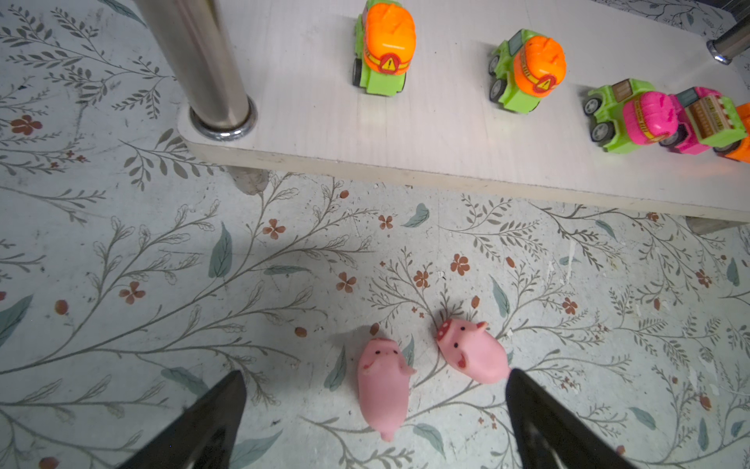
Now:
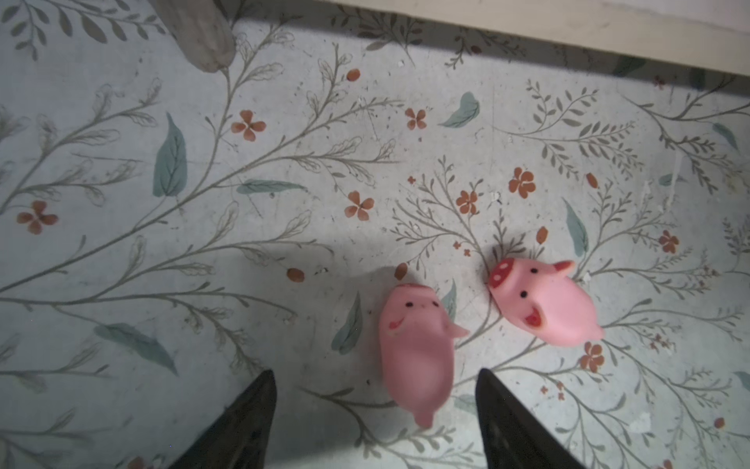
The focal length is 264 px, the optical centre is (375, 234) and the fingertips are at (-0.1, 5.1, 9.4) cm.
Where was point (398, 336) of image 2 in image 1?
[369, 374]
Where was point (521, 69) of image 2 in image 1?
[457, 187]
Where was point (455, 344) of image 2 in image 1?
[412, 383]
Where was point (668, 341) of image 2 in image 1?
[575, 382]
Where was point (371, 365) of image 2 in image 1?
[352, 399]
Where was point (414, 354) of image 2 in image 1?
[380, 389]
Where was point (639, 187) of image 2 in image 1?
[545, 266]
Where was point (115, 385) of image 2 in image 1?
[171, 413]
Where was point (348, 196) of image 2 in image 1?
[338, 276]
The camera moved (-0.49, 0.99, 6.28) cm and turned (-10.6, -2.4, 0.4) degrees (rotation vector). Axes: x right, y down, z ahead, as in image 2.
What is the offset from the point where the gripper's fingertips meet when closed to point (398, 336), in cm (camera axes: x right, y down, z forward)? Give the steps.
Same point in image 1: (369, 374)
Lens distortion: small, but non-square pixels can throw off triangulation
Depth ≈ 10.1 cm
Right of the camera ≈ 0.9 cm
Down from the camera ≈ 3.6 cm
From the fingertips = (right, down, depth) - fingertips = (0.9, 3.6, 10.1) - (-0.1, 5.1, 9.4) = (1.0, -1.5, 0.7) cm
Between the fingers? maybe
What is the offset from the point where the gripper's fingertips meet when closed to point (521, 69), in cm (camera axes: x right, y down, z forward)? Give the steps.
Same point in image 1: (457, 187)
Lens distortion: small, but non-square pixels can throw off triangulation
Depth ≈ 15.7 cm
Right of the camera ≈ 8.7 cm
Down from the camera ≈ -9.2 cm
From the fingertips = (right, down, depth) - fingertips = (8.7, -9.2, 15.7) - (-0.1, 5.1, 9.4) = (8.8, -14.3, 6.3) cm
Between the fingers? no
